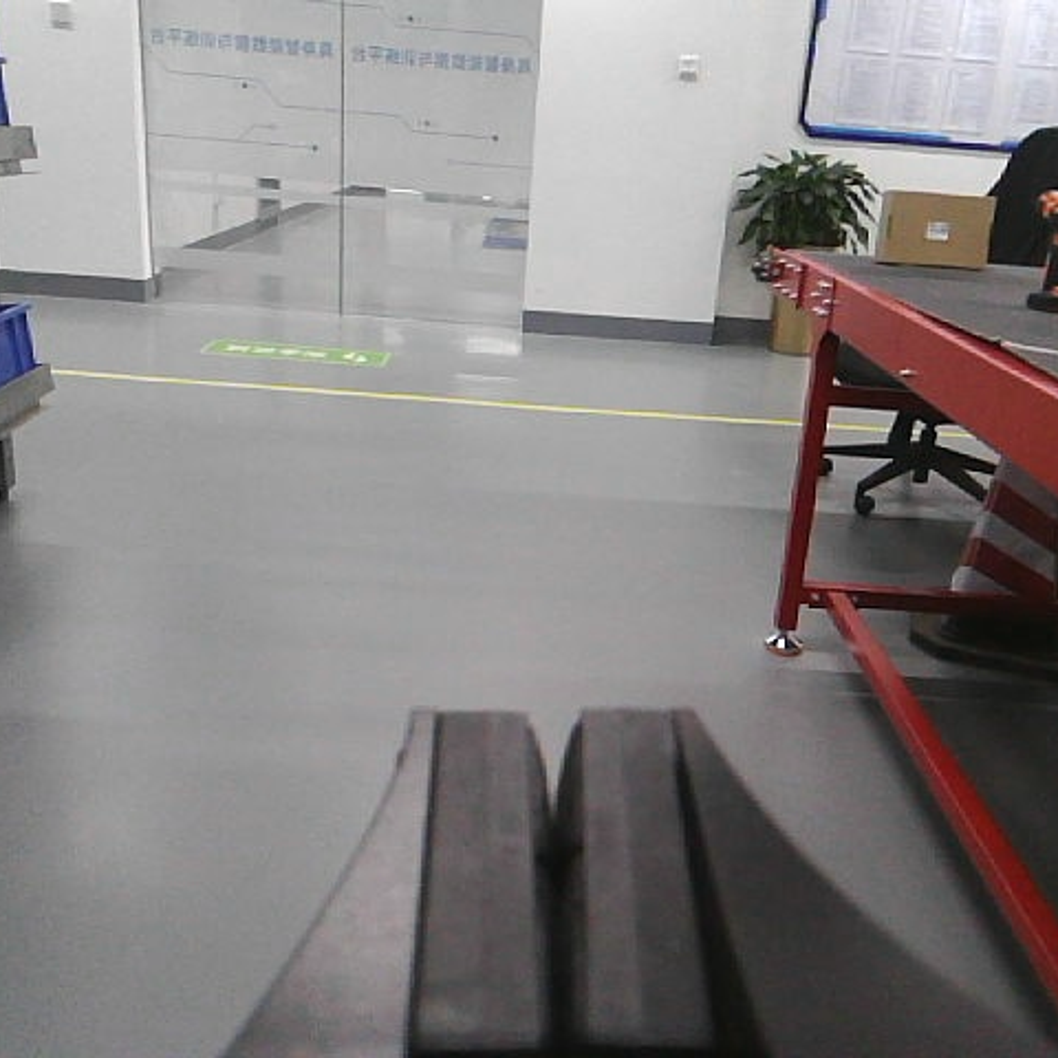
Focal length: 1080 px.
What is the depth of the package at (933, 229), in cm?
227.8
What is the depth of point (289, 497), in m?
2.885
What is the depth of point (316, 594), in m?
2.316
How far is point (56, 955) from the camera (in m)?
1.319
